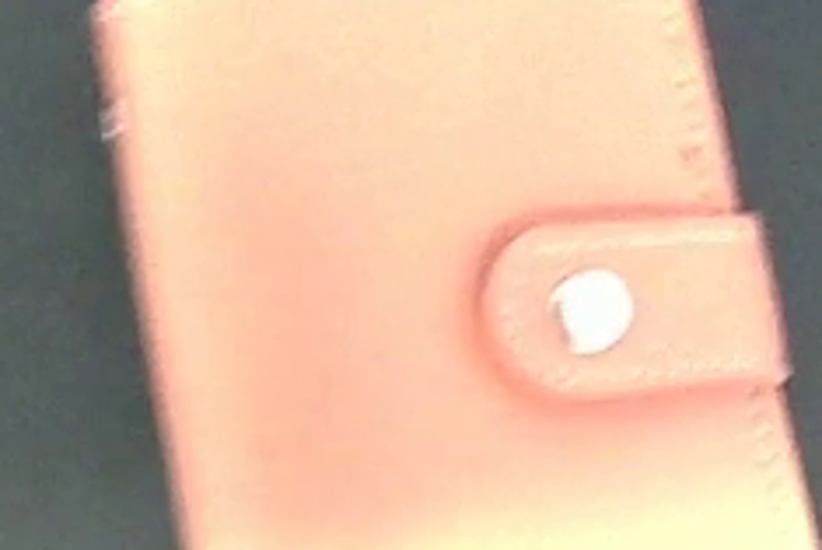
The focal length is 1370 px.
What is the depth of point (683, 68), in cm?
18.1
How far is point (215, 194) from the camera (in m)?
0.17
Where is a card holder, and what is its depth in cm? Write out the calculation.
Pixel: (456, 296)
Edges: (159, 411), (776, 299)
Size in pixels = √((776 − 159)² + (411 − 299)²) = 627 px
Actual size ≈ 8.0 cm
Distance from the camera = focal length × actual size / size in pixels = 1370 × 8.0 / 627 = 17.5 cm
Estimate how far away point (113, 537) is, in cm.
18.1
